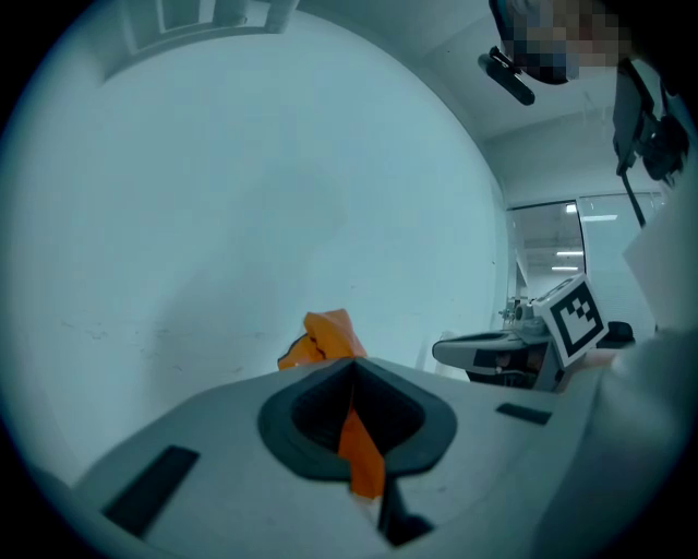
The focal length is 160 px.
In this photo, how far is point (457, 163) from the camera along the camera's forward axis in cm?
78.3

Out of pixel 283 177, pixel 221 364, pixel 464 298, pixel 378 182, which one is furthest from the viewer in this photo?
pixel 464 298

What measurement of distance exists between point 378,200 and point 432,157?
18.86 inches

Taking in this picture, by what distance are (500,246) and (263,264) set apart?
193.5cm

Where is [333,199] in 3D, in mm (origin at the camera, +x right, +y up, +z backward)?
(-44, 198, -384)

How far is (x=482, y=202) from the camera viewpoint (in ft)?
3.318

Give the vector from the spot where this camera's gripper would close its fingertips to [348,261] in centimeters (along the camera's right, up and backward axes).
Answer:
(-1.4, 9.8, -30.2)

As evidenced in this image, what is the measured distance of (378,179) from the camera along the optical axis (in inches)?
17.99

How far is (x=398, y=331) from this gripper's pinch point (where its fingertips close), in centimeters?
44.0

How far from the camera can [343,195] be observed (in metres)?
0.398

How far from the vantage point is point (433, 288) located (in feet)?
1.993

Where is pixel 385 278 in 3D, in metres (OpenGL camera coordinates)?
(0.102, 0.000, -0.477)

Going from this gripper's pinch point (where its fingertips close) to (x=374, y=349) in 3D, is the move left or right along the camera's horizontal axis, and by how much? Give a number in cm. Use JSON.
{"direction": "right", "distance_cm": 6.2}

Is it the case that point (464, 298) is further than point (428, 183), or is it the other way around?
point (464, 298)

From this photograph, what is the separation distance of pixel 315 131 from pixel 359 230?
297 mm

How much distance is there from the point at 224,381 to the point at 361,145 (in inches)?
27.84

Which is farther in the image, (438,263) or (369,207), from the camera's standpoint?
(438,263)

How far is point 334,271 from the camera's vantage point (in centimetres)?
39.3

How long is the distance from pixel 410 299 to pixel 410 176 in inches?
17.82

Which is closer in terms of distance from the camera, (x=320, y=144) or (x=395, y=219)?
(x=320, y=144)

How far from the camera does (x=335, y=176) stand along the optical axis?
0.383m

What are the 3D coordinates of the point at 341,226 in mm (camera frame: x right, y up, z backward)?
(-22, 131, -399)

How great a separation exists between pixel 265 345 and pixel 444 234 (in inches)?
30.03

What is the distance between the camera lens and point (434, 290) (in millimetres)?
612

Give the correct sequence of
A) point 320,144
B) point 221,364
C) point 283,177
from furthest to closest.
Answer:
point 320,144, point 283,177, point 221,364

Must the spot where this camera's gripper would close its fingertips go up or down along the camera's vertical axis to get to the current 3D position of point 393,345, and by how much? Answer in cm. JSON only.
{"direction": "down", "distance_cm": 16.0}

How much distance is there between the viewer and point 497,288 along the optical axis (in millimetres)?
1210
